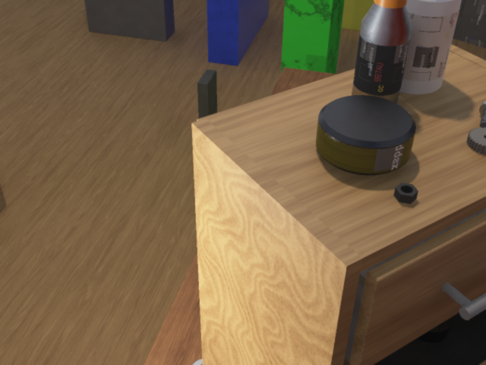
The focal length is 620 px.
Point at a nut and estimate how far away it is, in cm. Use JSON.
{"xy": [405, 193], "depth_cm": 49.8}
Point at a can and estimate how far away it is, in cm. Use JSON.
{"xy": [365, 134], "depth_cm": 51.7}
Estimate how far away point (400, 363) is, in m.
0.691
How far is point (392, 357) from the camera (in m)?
0.698
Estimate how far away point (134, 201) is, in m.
2.606
